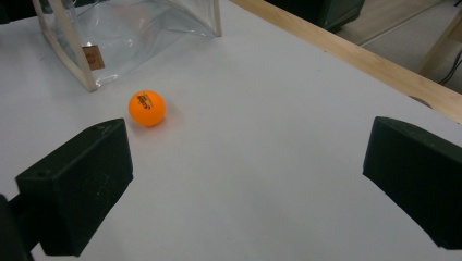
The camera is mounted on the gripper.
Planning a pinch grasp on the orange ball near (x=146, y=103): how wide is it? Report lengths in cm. 3.7cm.
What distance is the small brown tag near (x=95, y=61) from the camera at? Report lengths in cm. 29.3cm.
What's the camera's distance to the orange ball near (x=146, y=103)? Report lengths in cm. 25.0cm.
